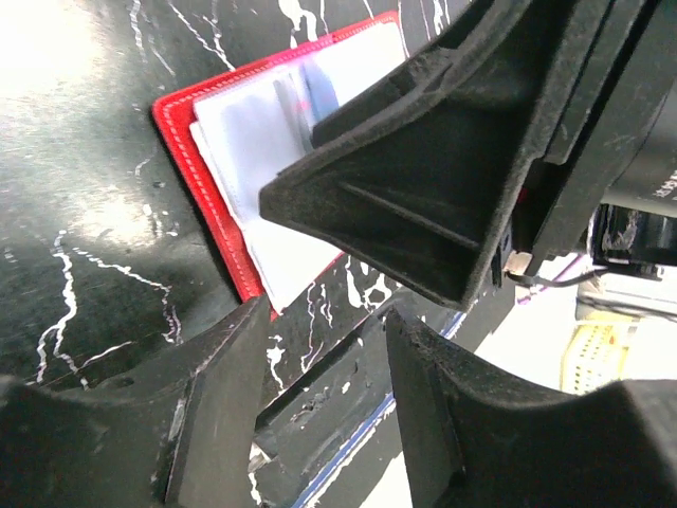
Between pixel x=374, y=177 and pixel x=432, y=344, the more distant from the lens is pixel x=374, y=177.
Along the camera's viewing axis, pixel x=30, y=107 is 0.120 m out.
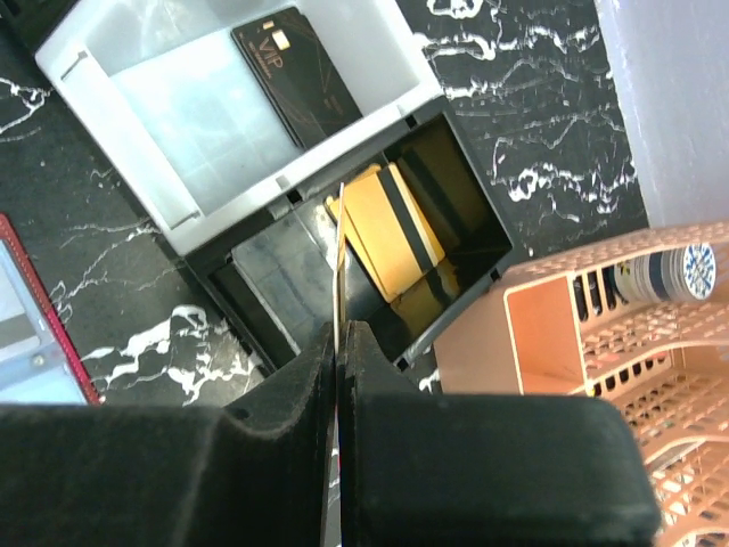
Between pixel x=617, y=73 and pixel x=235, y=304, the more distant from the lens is pixel x=617, y=73.
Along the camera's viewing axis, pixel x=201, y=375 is 0.280 m out.
